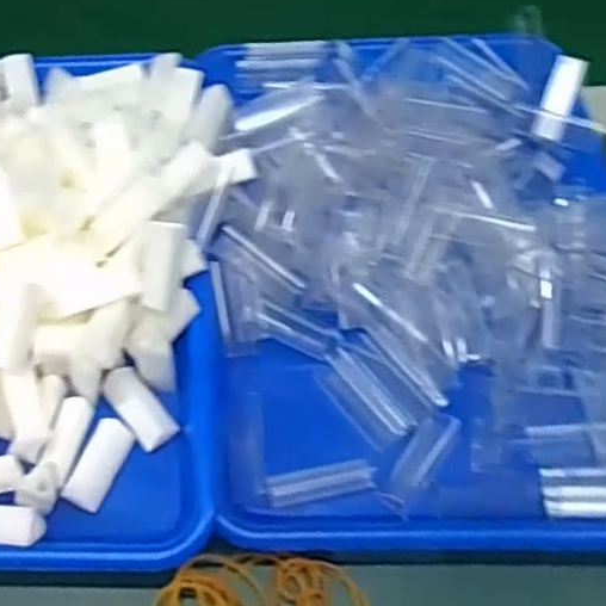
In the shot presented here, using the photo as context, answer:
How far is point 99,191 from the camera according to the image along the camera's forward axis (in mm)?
448

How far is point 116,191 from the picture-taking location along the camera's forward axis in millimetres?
443

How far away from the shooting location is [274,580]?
41.9 centimetres

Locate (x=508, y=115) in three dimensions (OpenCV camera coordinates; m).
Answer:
(0.124, -0.119, 0.547)

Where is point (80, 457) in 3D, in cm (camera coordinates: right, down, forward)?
(-11.7, 8.0, 42.8)

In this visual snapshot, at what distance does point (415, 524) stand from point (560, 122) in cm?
27.2

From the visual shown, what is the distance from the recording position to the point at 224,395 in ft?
1.515

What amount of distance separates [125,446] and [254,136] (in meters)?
0.199

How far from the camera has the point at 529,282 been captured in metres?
0.478

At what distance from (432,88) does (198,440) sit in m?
0.259

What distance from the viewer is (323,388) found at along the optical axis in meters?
0.469

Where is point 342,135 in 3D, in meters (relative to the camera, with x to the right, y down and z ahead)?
(0.022, -0.104, 0.520)

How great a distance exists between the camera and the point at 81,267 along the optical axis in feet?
1.427

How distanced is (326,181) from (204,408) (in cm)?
14.2

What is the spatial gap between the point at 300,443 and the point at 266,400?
2.8 cm

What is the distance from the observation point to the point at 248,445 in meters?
0.451

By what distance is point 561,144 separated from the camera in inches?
21.82
